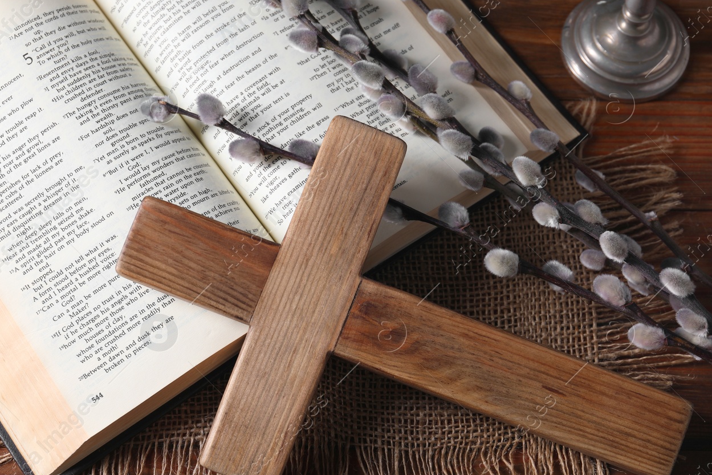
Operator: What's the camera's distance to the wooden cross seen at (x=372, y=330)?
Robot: I'd estimate 14.7 inches.
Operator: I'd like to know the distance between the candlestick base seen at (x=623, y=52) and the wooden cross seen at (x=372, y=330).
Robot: Approximately 8.4 inches.
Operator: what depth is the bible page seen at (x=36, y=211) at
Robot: That's 16.5 inches.
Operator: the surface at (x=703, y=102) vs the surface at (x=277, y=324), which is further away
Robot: The surface at (x=703, y=102).
